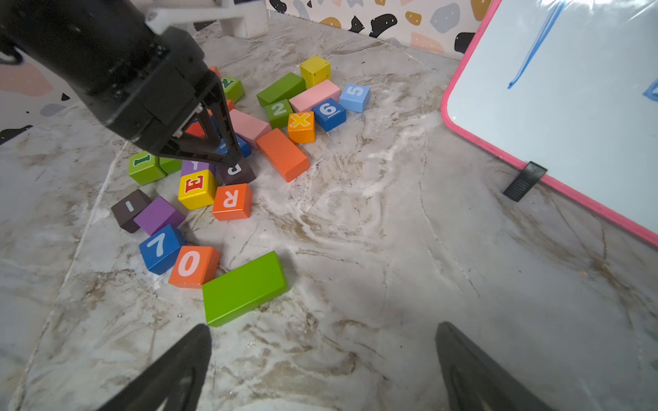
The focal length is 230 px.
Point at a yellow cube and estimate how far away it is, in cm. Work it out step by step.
Position in the image: (316, 67)
Edges: (301, 76), (330, 64)
Size in the image = sqrt((330 - 301)^2 + (76 - 64)^2) = 31 px
True size: about 3.9 cm
Depth = focal length * true size / size in the image = 230 * 3.9 / 31 = 28.9 cm
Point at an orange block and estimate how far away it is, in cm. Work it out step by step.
Position in the image: (195, 269)
Edges: (176, 261), (215, 273)
Size in the image = sqrt((215 - 176)^2 + (273 - 261)^2) = 41 px
True size: about 3.2 cm
Depth = focal length * true size / size in the image = 230 * 3.2 / 41 = 18.0 cm
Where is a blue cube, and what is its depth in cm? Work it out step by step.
Position in the image: (330, 112)
Edges: (322, 101), (336, 126)
Size in the image = sqrt((336 - 322)^2 + (126 - 101)^2) = 29 px
True size: about 3.3 cm
Depth = focal length * true size / size in the image = 230 * 3.3 / 29 = 26.2 cm
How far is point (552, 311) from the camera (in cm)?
15.7
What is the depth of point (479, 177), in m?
0.217
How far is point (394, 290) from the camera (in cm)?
17.5
